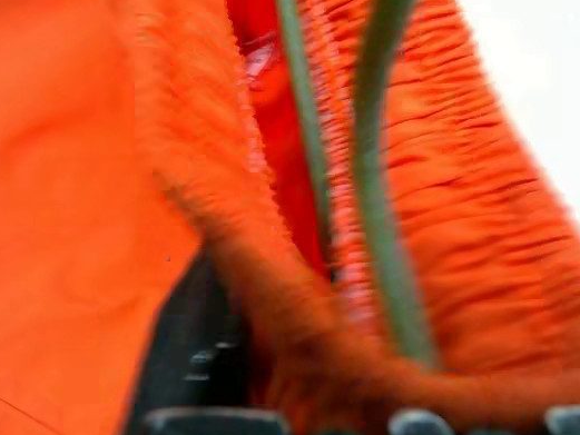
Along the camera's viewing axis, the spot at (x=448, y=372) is 3.4 inches out.
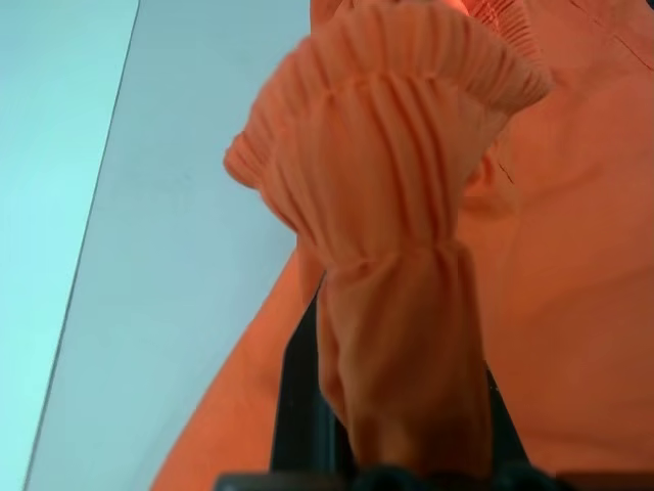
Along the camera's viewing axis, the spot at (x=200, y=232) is 11.4 inches out.
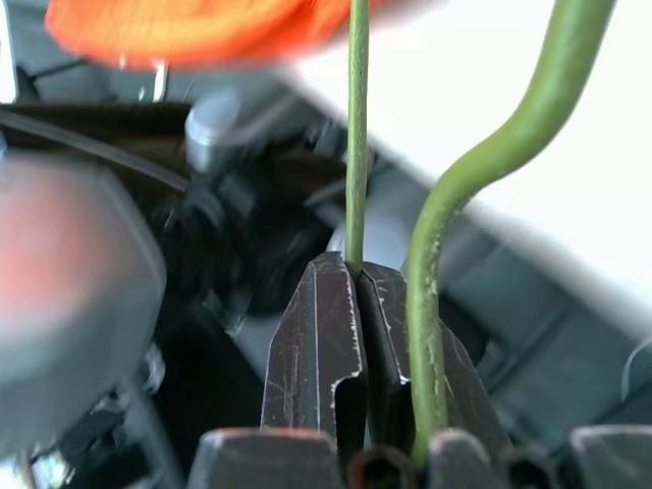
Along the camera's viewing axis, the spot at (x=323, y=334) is 2.4 inches out.
